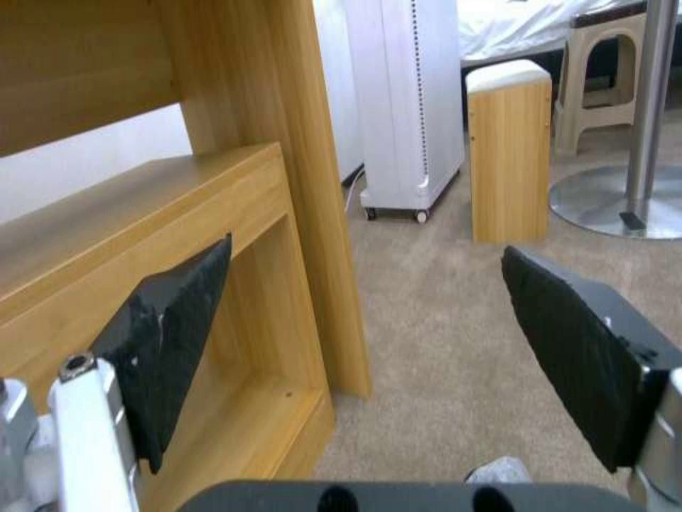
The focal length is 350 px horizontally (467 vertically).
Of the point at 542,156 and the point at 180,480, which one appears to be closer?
the point at 180,480

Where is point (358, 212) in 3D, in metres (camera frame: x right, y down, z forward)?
(0.101, -0.189, 1.907)

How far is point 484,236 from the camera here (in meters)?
1.251

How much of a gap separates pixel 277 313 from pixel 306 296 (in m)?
0.089

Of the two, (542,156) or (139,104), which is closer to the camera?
(139,104)

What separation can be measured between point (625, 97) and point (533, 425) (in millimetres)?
1568

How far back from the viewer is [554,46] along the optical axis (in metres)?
1.838

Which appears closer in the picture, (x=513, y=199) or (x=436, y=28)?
(x=513, y=199)

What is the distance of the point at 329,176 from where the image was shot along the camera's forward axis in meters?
0.677

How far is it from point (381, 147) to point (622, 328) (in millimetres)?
1418

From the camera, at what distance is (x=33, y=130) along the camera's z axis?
0.562 metres

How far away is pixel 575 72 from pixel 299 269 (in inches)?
65.94

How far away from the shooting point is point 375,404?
0.895 metres

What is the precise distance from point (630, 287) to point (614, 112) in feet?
3.303

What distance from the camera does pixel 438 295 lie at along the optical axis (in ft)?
3.862

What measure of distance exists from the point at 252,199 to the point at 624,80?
1.941 m

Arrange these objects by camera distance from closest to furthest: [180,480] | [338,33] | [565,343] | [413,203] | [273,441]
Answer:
[565,343], [180,480], [273,441], [413,203], [338,33]

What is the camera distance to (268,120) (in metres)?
0.680

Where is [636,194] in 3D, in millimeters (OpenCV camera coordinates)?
(1066, -172, 1233)

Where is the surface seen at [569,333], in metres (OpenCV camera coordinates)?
(0.063, 0.016, 0.095)

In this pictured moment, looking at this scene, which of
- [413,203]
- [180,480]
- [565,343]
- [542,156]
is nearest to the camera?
[565,343]

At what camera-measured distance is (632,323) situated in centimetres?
8.4

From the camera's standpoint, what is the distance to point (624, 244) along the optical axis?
110.9 cm
